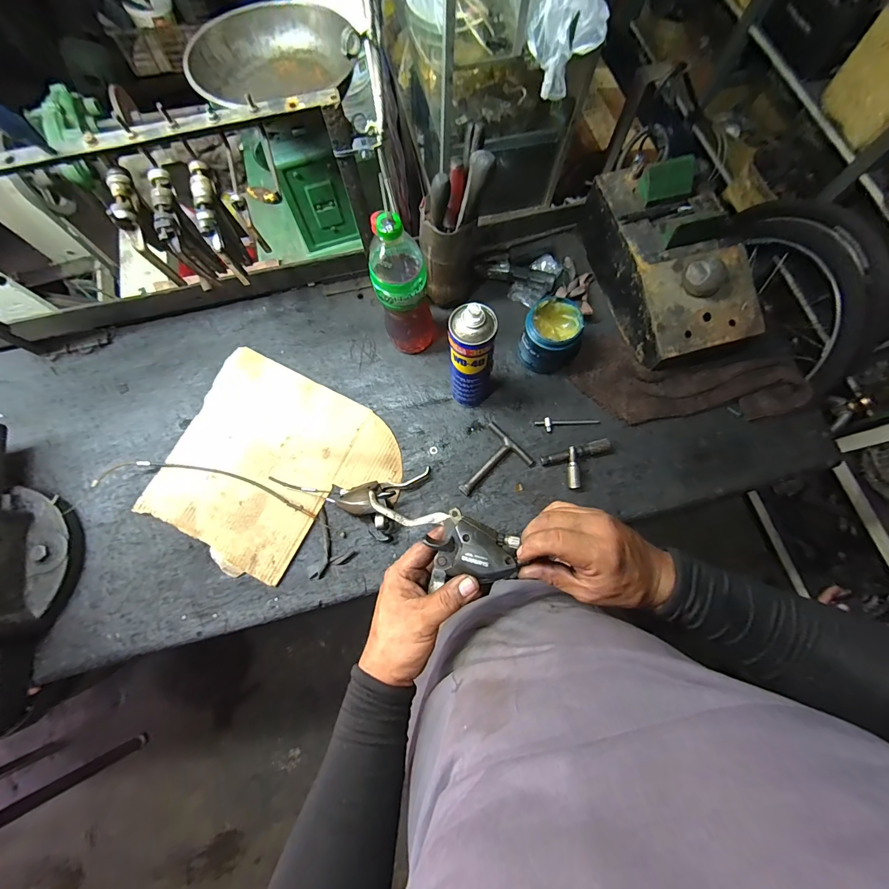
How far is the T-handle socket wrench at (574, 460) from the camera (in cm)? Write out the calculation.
Edge pixels: (608, 440), (568, 488)
True span parallel to the image plane ~ 10.4 cm
Apparent span = sqrt((608 - 568)**2 + (488 - 440)**2) = 62 px
Focal length ~ 380 px
Depth = focal length * true span / apparent span = 380 * 10.4 / 62 = 63.7 cm
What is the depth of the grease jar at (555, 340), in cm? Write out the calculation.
Edge pixels: (551, 296), (551, 373)
True span parallel to the image plane ~ 13.2 cm
Apparent span = 373 - 296 = 77 px
Depth = focal length * true span / apparent span = 380 * 13.2 / 77 = 65.1 cm
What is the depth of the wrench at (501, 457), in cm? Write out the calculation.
Edge pixels: (513, 439), (462, 493)
True span parallel to the image plane ~ 12.6 cm
Apparent span = sqrt((513 - 462)**2 + (493 - 439)**2) = 74 px
Depth = focal length * true span / apparent span = 380 * 12.6 / 74 = 64.7 cm
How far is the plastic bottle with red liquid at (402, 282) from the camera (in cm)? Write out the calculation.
Edge pixels: (386, 210), (410, 354)
True span parallel to the image plane ~ 22.4 cm
Apparent span = sqrt((410 - 386)**2 + (354 - 210)**2) = 146 px
Depth = focal length * true span / apparent span = 380 * 22.4 / 146 = 58.3 cm
